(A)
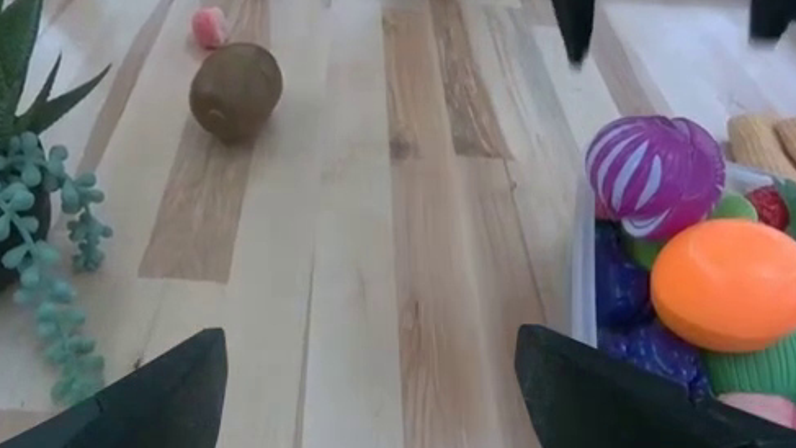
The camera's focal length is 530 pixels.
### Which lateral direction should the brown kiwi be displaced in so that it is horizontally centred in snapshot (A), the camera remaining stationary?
Right.

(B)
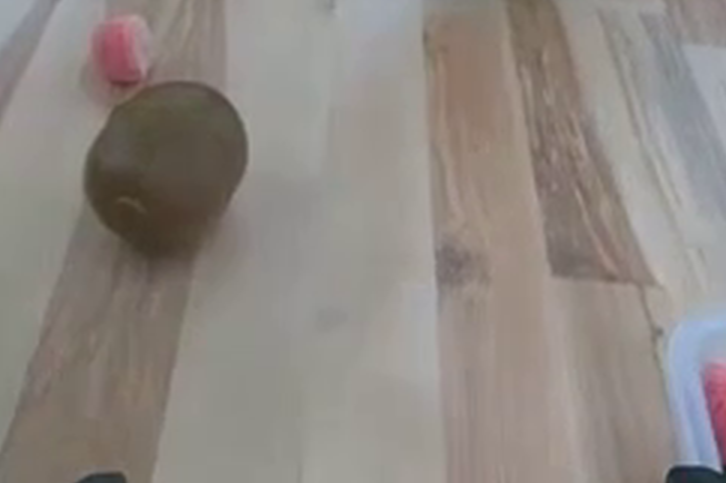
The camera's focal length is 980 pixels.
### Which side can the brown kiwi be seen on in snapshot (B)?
Left.

